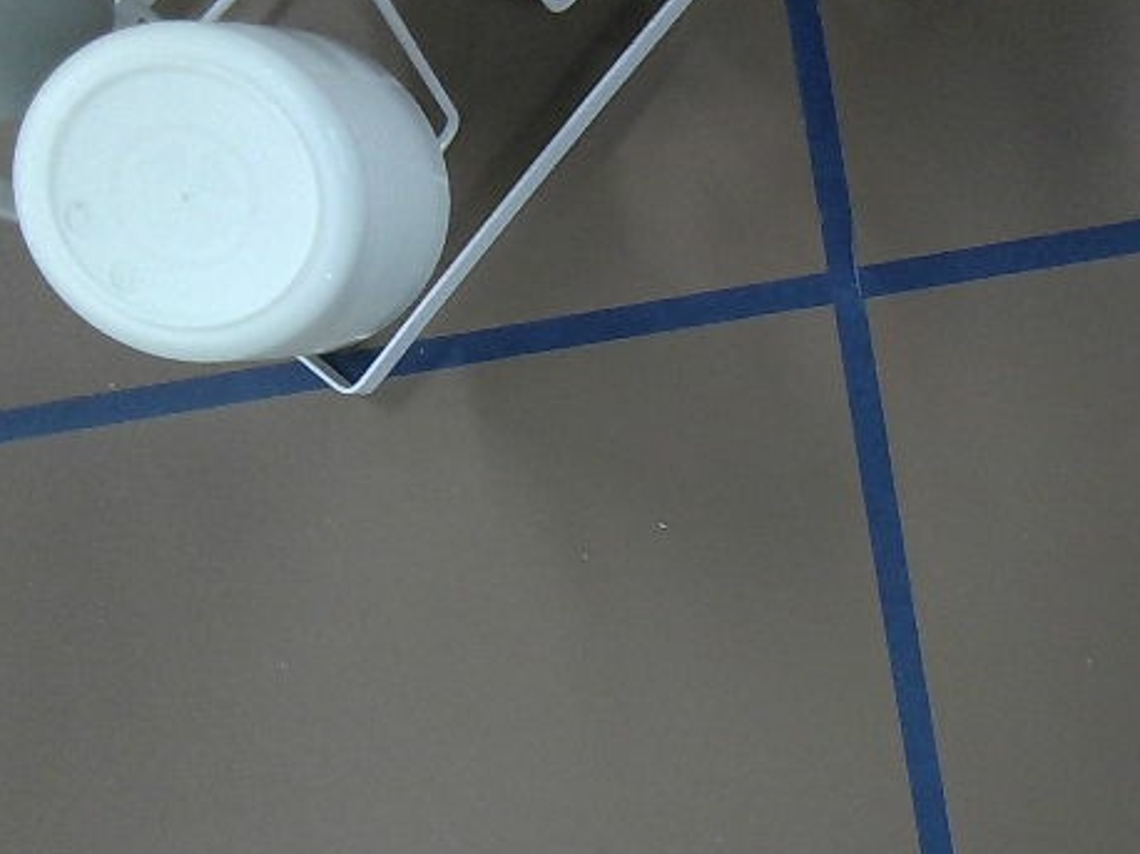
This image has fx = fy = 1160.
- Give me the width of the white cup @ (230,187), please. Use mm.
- My estimate is 55 mm.
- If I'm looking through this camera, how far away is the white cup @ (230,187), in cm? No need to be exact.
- I'd estimate 19 cm.
